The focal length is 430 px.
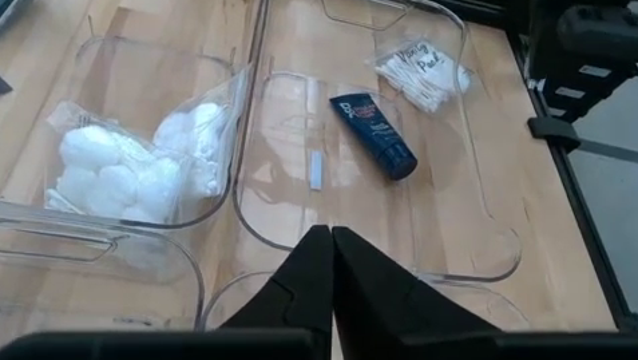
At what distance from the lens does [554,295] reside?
1.251ft

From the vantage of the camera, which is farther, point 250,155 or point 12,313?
point 250,155

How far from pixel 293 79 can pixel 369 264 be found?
372mm

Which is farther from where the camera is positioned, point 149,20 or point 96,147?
point 149,20

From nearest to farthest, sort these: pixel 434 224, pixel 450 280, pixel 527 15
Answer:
pixel 450 280 → pixel 434 224 → pixel 527 15

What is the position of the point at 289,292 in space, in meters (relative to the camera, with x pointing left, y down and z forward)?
(0.005, 0.018, 0.070)

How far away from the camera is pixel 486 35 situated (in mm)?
578

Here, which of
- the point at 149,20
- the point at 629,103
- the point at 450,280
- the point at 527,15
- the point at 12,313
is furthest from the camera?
the point at 629,103

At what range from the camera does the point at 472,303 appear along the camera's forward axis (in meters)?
0.353

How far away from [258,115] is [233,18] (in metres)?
0.137

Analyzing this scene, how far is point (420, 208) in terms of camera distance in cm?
39.0

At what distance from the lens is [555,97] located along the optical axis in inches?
26.82

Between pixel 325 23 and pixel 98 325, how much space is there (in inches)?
15.25

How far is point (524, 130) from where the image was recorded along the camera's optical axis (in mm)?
492

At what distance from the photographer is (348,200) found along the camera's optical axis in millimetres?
373

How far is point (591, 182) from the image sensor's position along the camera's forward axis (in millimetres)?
1746

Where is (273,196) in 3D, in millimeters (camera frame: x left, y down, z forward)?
(38, 13, 354)

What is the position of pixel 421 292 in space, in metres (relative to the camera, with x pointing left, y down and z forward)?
(-0.017, 0.018, 0.072)

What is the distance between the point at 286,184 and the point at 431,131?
17.3 centimetres

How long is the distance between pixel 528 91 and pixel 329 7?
0.857 ft

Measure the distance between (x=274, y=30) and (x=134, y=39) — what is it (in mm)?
147

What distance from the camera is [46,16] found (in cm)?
39.0

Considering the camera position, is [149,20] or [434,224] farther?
[149,20]
